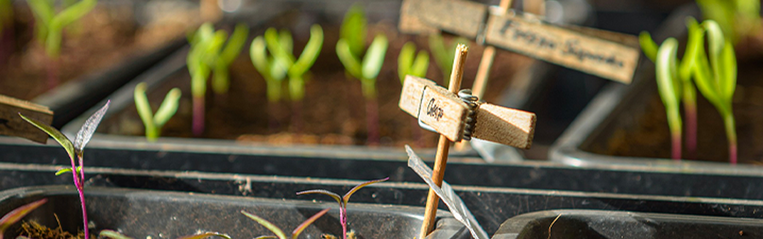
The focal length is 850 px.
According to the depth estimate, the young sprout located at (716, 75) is 0.233 m from the camera.
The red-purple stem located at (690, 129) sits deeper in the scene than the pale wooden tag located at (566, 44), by 0.067 m.
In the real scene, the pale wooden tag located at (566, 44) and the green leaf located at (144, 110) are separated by 0.124 m, point to point.
